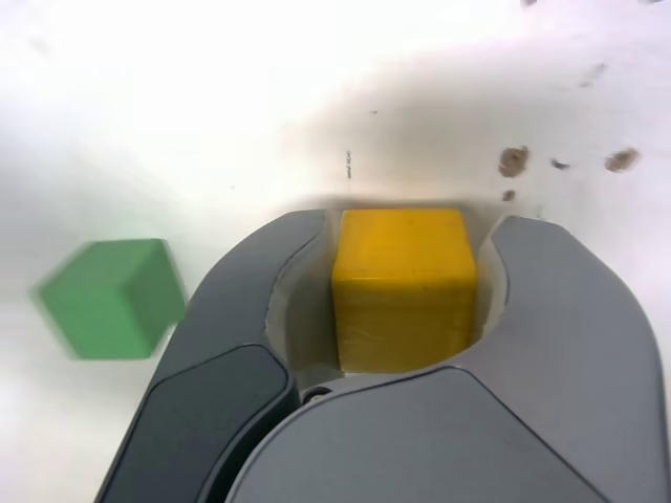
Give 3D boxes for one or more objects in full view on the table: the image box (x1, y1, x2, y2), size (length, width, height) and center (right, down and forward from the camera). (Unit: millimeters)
- green cube: [38, 239, 185, 359]; [40, 39, 42]; [-99, 20, 190] mm

